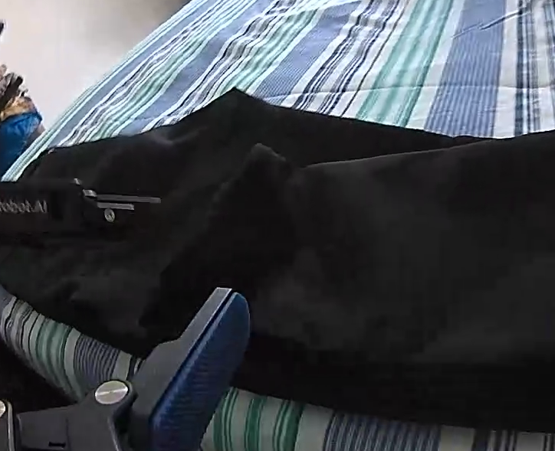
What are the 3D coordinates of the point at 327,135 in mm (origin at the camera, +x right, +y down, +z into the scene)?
(35, -64, 330)

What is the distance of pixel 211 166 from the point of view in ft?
1.20

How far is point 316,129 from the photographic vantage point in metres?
0.34

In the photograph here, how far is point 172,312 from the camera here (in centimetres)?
26.4

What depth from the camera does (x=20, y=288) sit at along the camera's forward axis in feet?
1.18

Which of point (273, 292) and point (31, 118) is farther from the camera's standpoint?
point (31, 118)

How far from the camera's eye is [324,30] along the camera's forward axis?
0.56 metres

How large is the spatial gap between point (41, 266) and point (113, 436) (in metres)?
0.34

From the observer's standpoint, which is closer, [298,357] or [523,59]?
[298,357]

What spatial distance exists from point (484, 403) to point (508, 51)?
346mm

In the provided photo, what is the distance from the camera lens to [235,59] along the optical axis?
601mm

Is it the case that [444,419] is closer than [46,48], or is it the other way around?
[444,419]

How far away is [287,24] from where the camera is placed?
630mm

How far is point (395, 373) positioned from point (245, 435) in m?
0.09

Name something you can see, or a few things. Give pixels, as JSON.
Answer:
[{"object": "pants", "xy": [479, 236]}]

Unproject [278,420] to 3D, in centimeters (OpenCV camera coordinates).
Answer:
(-0.4, 9.2, 21.2)

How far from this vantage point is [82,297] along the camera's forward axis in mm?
316

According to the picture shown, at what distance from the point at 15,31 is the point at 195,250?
2.06 meters
